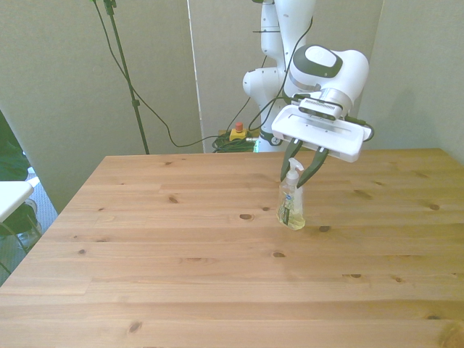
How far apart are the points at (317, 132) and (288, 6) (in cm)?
34.9
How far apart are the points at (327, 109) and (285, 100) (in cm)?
17.0
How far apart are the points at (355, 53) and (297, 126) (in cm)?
21.3
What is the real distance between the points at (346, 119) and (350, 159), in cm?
9.4
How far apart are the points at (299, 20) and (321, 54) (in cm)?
18.1
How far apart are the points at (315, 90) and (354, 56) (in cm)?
10.8
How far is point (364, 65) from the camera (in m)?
0.633
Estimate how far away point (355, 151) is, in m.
0.563
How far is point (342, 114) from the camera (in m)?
0.604
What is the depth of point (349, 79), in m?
0.618
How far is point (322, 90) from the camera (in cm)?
62.8
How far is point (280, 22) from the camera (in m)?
0.755
